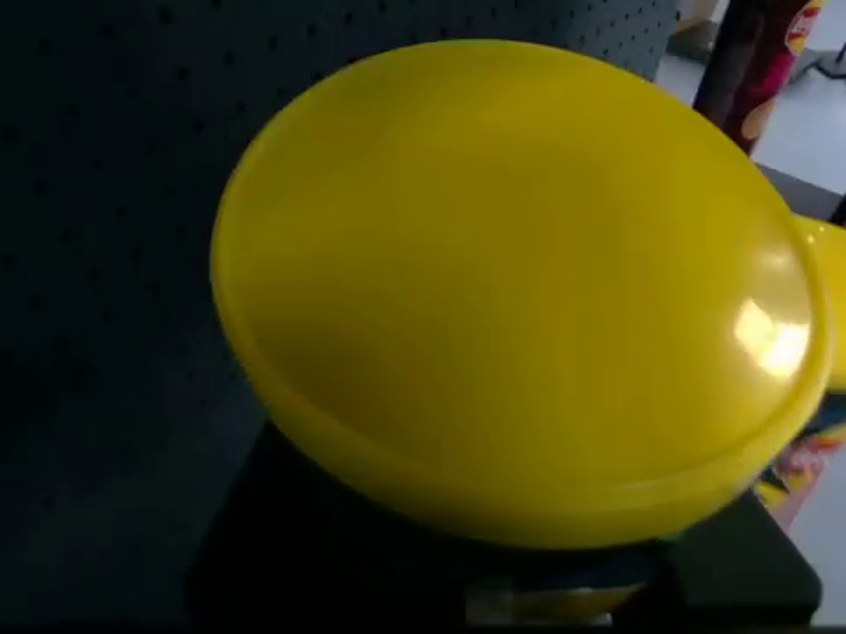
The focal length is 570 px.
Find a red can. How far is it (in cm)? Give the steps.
Pixel: (749, 53)
Edge pixels: (716, 42), (787, 78)
Span in pixels = sqrt((787 - 716)^2 + (78 - 42)^2) = 80 px
True span: about 6.5 cm
Distance = focal length * true span / span in pixels = 570 * 6.5 / 80 = 46.3 cm
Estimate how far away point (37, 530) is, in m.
0.337
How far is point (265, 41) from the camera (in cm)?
30.0
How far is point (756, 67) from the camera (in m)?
0.454
